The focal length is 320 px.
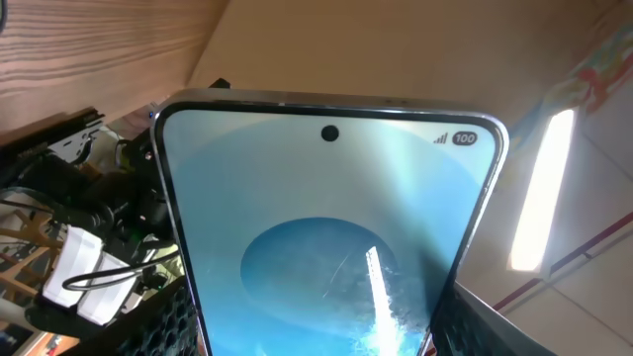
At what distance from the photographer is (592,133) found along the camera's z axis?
220.8cm

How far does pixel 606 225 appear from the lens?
6.711ft

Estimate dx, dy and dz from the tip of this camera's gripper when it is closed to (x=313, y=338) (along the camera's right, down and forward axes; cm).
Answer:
(0.0, 1.4, 0.0)

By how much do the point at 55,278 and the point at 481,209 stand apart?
0.618 m

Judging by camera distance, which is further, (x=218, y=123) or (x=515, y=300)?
(x=515, y=300)

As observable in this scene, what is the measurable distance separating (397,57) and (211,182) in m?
0.849

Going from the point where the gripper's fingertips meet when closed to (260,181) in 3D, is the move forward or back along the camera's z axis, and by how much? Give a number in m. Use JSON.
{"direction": "back", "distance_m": 0.025}

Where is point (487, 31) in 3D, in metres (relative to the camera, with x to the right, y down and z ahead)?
(0.423, -0.369, 0.790)

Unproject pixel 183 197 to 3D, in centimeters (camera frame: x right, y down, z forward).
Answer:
(-3.0, 0.4, 7.2)

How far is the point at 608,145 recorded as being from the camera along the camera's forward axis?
213.3cm

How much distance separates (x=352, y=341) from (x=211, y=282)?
0.046 meters

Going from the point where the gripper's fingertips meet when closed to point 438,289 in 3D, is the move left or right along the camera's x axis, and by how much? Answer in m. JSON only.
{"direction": "right", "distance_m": 0.034}

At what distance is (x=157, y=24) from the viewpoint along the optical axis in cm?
54.6

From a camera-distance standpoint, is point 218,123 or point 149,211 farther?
point 149,211

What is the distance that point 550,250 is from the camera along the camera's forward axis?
170.3cm

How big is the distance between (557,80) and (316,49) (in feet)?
2.132

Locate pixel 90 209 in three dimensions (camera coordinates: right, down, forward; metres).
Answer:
(-0.295, 0.039, 0.413)

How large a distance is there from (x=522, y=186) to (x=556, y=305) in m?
0.853

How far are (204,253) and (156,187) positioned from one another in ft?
1.164

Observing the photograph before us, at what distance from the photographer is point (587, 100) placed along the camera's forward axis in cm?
253.0

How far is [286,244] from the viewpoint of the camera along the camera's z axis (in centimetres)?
7.9

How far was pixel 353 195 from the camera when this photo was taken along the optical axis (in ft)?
0.236

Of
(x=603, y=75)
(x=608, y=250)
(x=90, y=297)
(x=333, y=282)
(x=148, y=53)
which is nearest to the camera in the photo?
(x=333, y=282)

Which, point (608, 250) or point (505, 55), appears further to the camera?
point (608, 250)

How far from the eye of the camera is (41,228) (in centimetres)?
205.1

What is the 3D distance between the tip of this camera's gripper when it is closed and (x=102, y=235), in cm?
44.7

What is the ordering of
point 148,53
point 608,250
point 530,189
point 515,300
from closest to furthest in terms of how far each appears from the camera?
point 148,53 → point 530,189 → point 608,250 → point 515,300
